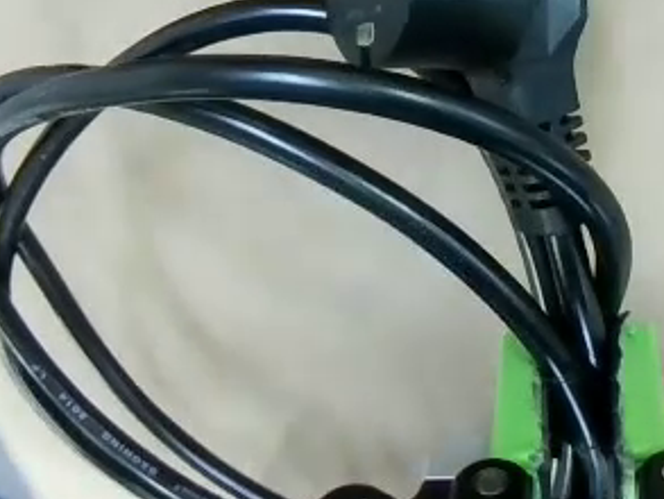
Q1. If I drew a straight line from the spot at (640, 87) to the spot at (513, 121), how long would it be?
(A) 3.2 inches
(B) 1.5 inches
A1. A

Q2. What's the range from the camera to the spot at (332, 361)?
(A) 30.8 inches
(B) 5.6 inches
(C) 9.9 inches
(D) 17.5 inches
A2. C

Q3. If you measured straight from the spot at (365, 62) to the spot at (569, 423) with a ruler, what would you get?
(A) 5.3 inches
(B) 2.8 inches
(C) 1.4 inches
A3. B

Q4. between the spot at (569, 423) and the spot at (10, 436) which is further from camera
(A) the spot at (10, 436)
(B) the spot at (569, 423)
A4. A

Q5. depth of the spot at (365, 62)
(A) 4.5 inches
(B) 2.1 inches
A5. A

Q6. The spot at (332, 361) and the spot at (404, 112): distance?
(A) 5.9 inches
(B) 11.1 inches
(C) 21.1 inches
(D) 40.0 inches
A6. A

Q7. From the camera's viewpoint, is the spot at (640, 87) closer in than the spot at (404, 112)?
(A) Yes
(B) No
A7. B

